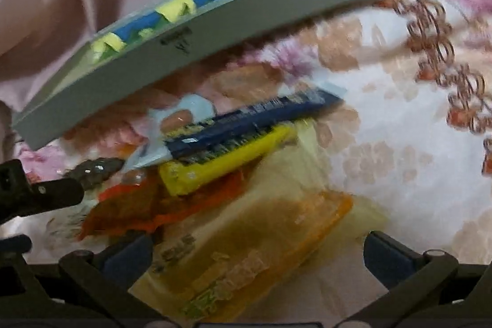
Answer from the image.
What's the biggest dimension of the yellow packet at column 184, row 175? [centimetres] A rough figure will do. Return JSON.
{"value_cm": 10}
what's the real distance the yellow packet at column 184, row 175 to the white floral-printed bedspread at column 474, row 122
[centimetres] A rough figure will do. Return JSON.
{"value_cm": 20}
